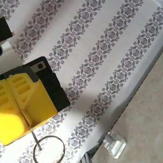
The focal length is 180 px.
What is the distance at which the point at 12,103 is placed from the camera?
0.133 metres

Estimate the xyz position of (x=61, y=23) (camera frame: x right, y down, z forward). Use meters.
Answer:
(-0.082, -0.232, 0.706)

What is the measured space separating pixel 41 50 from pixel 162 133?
0.516m

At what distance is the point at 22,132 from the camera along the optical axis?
12.6 cm

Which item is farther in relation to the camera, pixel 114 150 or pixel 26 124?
pixel 114 150

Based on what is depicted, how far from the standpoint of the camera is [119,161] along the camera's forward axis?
57.0cm

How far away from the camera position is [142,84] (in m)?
0.713

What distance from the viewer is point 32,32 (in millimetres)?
697

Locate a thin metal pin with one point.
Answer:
(36, 139)

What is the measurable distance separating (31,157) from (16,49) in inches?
18.21

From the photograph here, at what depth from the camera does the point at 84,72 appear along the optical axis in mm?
751

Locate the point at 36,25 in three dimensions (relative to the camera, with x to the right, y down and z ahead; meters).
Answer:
(-0.178, -0.221, 0.695)

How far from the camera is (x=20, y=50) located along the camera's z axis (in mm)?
702

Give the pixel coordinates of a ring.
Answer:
[48,152]

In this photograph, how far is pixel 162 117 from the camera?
1.683 ft

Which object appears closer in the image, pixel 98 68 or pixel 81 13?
pixel 81 13

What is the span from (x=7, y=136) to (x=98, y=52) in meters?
0.647

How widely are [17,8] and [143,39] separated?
20.90 inches

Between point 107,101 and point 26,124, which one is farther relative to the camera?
point 107,101
